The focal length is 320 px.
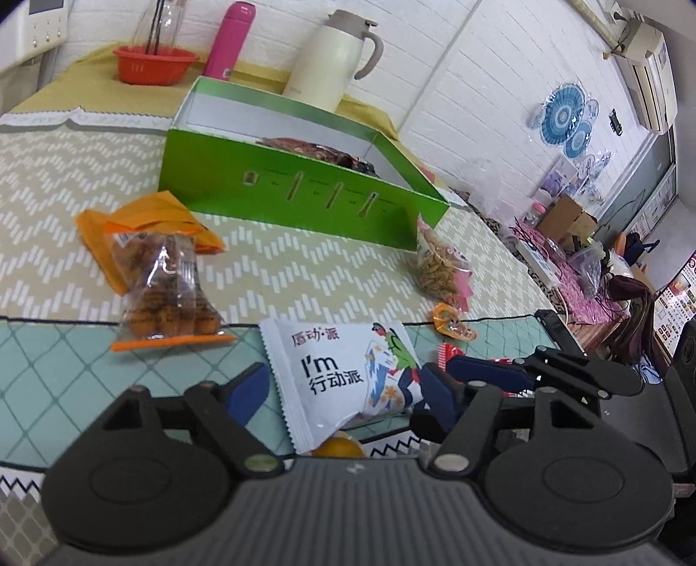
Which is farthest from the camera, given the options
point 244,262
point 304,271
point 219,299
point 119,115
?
point 119,115

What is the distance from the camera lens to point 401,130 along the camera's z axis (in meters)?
0.878

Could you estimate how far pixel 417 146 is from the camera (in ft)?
3.117

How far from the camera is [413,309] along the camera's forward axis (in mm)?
285

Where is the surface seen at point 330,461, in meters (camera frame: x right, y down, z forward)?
(-0.006, 0.035, 0.060)

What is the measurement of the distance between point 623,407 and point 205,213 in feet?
1.096

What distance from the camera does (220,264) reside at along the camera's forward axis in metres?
0.215

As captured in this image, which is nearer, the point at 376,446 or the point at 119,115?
the point at 376,446

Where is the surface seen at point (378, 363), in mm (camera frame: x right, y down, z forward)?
(11, 43, 183)

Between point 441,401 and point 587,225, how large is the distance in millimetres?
1759

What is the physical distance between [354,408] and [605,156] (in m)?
2.026

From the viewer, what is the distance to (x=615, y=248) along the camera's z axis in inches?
85.19

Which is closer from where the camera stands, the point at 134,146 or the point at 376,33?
the point at 134,146

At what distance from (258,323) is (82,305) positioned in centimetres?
11.5

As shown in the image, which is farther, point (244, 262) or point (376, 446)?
point (244, 262)

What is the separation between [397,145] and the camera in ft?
2.616

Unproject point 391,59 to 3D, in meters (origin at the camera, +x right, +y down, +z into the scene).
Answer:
(0.086, -0.606, 0.697)

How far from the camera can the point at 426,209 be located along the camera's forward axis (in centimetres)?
32.0

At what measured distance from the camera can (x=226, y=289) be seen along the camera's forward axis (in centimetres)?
20.2

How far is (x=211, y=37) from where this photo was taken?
0.496 metres

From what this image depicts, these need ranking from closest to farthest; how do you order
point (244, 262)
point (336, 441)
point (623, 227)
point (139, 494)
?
point (139, 494), point (336, 441), point (244, 262), point (623, 227)

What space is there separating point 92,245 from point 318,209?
0.622 ft

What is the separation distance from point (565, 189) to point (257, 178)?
1723 mm
